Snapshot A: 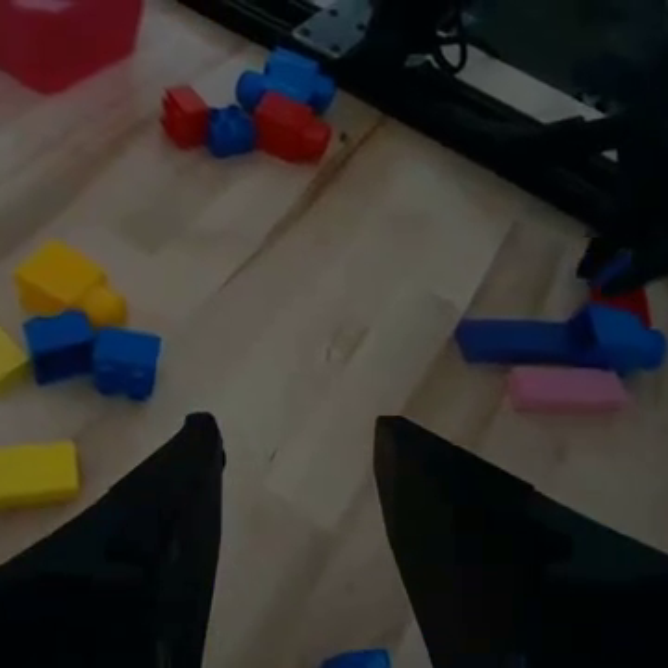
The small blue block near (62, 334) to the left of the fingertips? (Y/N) Y
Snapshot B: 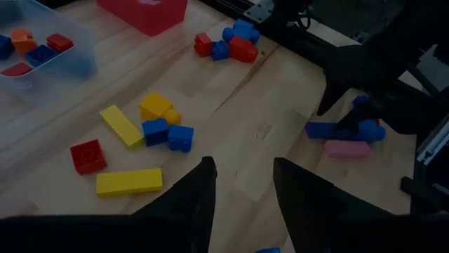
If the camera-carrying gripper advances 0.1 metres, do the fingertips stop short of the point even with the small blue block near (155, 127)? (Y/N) Y
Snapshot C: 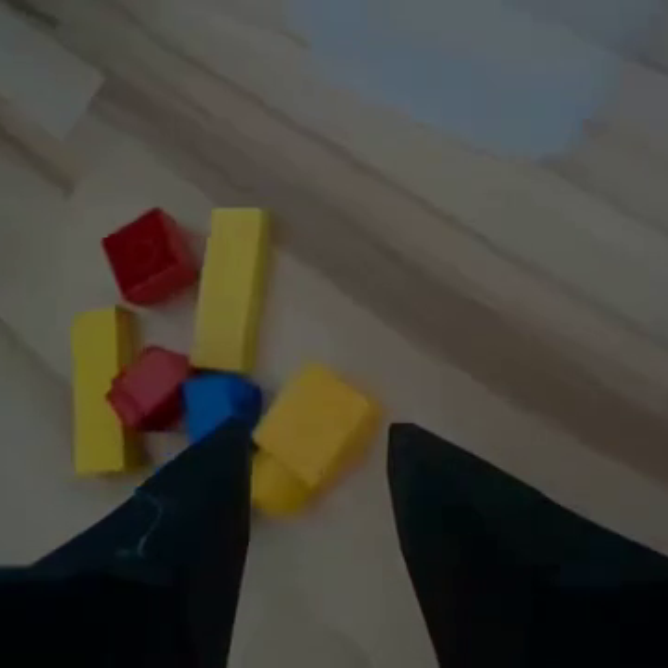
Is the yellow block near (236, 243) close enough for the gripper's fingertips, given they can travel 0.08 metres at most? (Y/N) N
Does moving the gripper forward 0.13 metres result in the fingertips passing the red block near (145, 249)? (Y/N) N
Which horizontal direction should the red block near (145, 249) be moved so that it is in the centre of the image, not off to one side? Right
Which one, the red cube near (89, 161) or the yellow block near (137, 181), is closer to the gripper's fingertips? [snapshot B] The yellow block
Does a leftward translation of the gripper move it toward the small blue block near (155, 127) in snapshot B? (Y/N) Y
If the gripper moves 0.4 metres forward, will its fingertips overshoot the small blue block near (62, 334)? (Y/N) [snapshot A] Y
